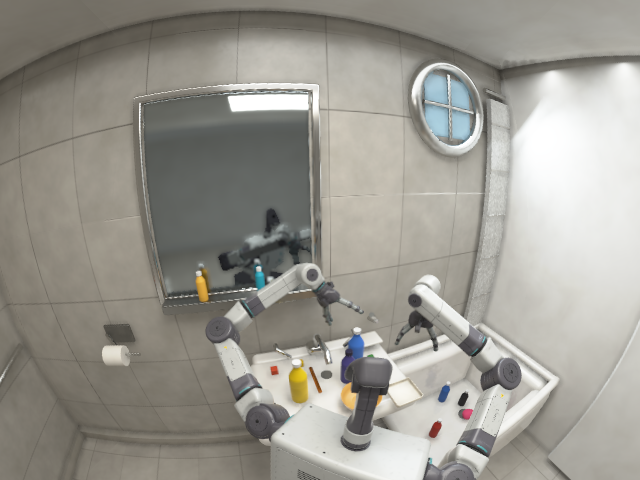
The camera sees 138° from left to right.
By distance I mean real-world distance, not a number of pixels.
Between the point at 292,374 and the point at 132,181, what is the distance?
103.4 centimetres

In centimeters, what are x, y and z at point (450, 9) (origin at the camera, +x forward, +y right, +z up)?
(74.7, 57.1, 100.9)

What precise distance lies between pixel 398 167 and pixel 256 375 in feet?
4.024

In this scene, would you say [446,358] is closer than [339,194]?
No

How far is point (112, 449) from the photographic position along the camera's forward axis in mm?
1078

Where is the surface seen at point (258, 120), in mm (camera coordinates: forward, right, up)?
(1010, -256, 498)

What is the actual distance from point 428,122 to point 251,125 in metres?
0.900

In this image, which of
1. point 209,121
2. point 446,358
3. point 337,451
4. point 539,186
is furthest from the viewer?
point 446,358

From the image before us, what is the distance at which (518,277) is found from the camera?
145.2 centimetres

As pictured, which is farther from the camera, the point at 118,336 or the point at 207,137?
the point at 118,336

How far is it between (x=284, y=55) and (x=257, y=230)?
0.793 meters

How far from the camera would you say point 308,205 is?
1.179m

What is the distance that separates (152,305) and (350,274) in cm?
101.7

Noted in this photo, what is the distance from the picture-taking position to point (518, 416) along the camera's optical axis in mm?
909

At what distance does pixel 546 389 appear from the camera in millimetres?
1004

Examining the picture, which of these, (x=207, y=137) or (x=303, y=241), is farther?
(x=303, y=241)

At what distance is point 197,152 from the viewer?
0.973 m

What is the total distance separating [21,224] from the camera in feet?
2.415

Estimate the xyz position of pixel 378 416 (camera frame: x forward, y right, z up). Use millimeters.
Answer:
(915, 243, -732)

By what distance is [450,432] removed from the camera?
1.326 meters

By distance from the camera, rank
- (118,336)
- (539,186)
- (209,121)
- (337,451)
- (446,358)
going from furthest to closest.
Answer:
(446,358) → (539,186) → (118,336) → (209,121) → (337,451)

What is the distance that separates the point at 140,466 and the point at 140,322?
3.880 ft

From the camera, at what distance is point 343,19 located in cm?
96.2
